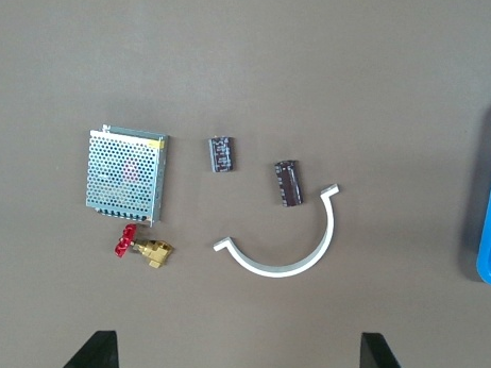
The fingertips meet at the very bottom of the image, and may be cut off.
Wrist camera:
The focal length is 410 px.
The white curved clip at [274, 271]: left or right of the hand? Reply in plain English.

From the hand's current position, the white curved clip at [274, 271] is to the right.

How far should I advance the hand so its fingertips are level with the dark cylindrical capacitor at [286, 168]? Reply in plain English.

Ignoring sideways offset, the dark cylindrical capacitor at [286, 168] is ahead of the fingertips along the gripper's pointing direction by 415mm.

If I wanted my jaws lined up with the dark cylindrical capacitor at [286, 168], how far would I slide sideways? Reply in plain English.

The lateral shift required before the jaws line up with the dark cylindrical capacitor at [286, 168] is 39mm right.

The white curved clip at [274, 271]: how far in front of the fingers, along the direction the hand points? Reply in plain English.

Moving straight along its axis, the tool tip reaches the level of the white curved clip at [274, 271] after 438mm.

